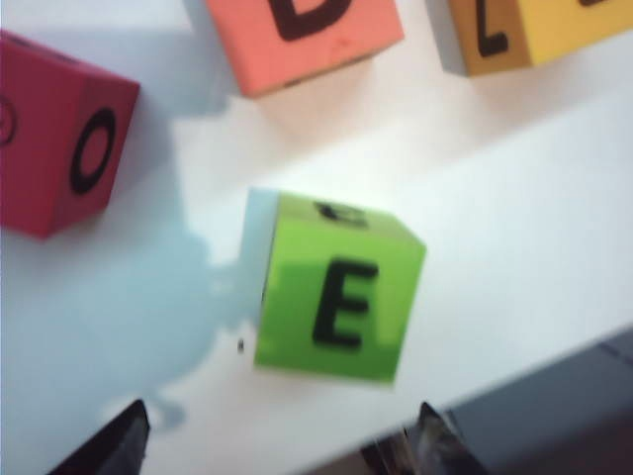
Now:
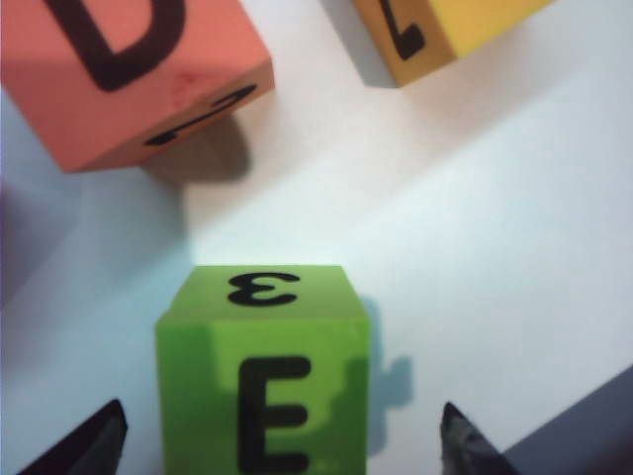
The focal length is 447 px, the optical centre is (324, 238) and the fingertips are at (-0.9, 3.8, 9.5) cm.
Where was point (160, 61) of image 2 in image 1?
[327, 26]
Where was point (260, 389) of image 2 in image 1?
[339, 280]
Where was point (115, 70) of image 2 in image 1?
[294, 27]
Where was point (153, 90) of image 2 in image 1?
[318, 46]
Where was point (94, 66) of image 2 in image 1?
[280, 21]
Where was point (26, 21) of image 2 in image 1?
out of view
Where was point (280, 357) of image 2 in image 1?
[358, 260]
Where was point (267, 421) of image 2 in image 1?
[339, 305]
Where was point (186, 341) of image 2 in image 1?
[296, 233]
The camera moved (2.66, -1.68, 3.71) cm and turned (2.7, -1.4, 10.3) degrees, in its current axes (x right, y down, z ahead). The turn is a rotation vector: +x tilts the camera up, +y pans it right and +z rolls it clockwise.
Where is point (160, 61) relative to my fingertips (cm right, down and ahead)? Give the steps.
Match in image 1: (327, 26)
Lens distortion: small
Without the rotation = (327, 26) rotated by (-2.7, 1.4, -10.3) degrees = (302, 53)
Shift in x = 302 - 160 = 142 px
Pixels from centre = 302 - 324 = -22 px
Depth = (focal length * move right - pixels from centre * move ahead) / shift = (447 * 2.66 - (-22) * 3.71) / 142 = (1189.02 - (-81.62)) / 142 = 1270.64 / 142 = 8.9 cm
Right of the camera = (x - centre x) * depth / focal length = (160 - 324) * 8.9 / 447 = -3.3 cm
Down from the camera = (y - centre y) * depth / focal length = (61 - 238) * 8.9 / 447 = -3.5 cm
Offset = (right, down, depth) - fingertips = (-3.3, -3.5, 8.9) - (-0.9, 3.8, 9.5) = (-2.4, -7.3, -0.6) cm
Between the fingers? no
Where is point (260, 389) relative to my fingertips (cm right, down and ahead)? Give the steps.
Match in image 1: (339, 280)
Lens distortion: small
Without the rotation = (339, 280) rotated by (-2.7, 1.4, -10.3) degrees = (359, 297)
Shift in x = 359 - 260 = 99 px
Pixels from centre = 359 - 324 = 35 px
Depth = (focal length * move right - pixels from centre * move ahead) / shift = (447 * 2.66 - 35 * 3.71) / 99 = (1189.02 - 129.85) / 99 = 1059.17 / 99 = 10.7 cm
Right of the camera = (x - centre x) * depth / focal length = (260 - 324) * 10.7 / 447 = -1.5 cm
Down from the camera = (y - centre y) * depth / focal length = (389 - 238) * 10.7 / 447 = 3.6 cm
Offset = (right, down, depth) - fingertips = (-1.5, 3.6, 10.7) - (-0.9, 3.8, 9.5) = (-0.6, -0.2, 1.2) cm
Between the fingers? maybe
